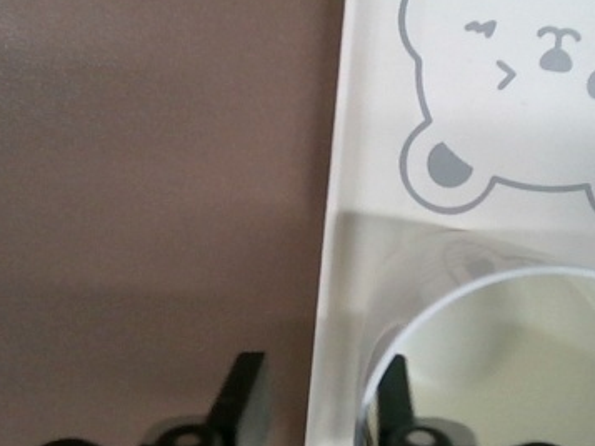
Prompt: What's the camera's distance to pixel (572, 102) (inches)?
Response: 7.8

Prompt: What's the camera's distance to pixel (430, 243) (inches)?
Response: 7.9

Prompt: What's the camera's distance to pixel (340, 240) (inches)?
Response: 8.1

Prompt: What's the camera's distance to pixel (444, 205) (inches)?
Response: 8.1

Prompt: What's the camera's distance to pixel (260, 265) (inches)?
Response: 8.3

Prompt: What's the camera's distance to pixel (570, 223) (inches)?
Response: 8.1

